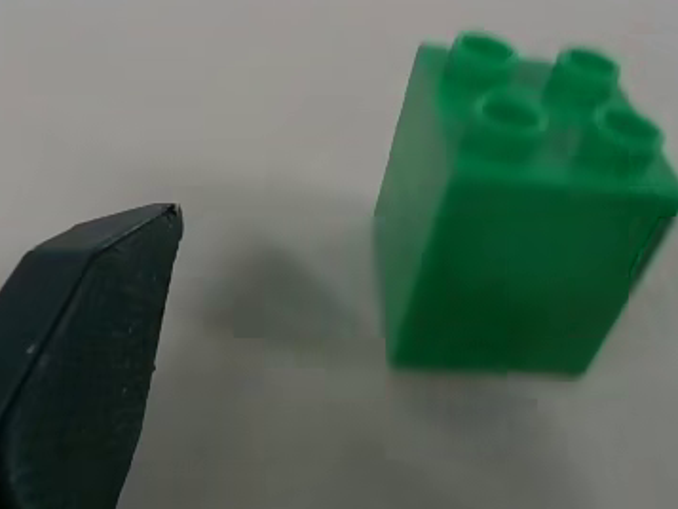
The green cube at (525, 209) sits 94 mm from the camera.
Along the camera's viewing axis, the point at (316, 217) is 131 mm out.
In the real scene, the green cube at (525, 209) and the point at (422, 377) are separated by 31 mm, point to point.
